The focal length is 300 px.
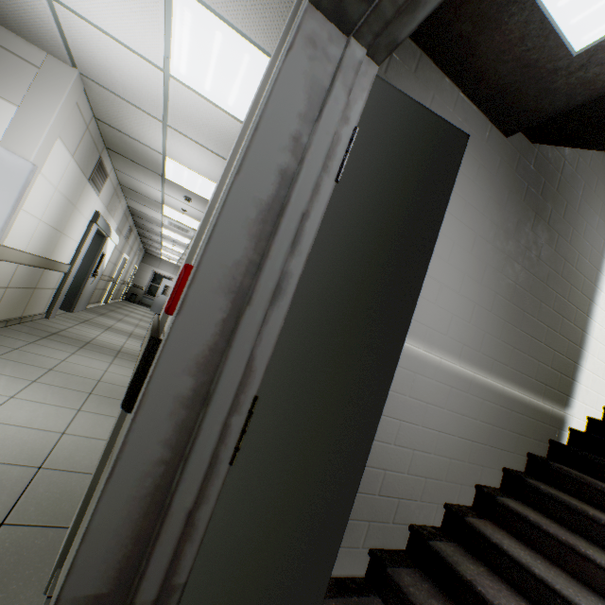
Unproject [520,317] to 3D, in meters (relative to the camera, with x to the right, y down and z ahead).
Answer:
(1.86, 0.13, 2.58)

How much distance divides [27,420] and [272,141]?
113 inches

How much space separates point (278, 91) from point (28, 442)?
2673 mm

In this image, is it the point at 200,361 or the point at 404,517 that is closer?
the point at 200,361

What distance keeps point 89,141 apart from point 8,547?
5.19m

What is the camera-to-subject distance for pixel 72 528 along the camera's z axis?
122 centimetres

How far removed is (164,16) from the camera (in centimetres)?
238

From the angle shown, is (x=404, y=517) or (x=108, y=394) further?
(x=108, y=394)

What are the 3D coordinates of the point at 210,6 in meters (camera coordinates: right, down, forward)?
(-0.66, -2.12, 2.17)

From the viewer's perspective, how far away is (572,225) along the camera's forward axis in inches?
114

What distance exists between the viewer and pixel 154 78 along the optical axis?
313 cm

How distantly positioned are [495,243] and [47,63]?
4960 millimetres

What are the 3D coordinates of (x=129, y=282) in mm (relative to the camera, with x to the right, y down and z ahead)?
(-10089, -1182, 17594)

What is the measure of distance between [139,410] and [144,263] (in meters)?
21.7

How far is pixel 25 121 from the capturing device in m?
3.28

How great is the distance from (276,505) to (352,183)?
89 centimetres

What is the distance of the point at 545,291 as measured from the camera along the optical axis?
2.73m

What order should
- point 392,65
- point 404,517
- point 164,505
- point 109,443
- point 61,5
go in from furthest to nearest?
point 61,5
point 404,517
point 392,65
point 109,443
point 164,505

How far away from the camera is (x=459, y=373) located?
2281 mm

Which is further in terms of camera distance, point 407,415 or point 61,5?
point 61,5

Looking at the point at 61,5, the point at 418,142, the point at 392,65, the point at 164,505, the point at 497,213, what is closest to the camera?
the point at 164,505

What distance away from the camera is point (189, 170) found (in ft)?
16.4

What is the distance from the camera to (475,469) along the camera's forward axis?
7.86 ft
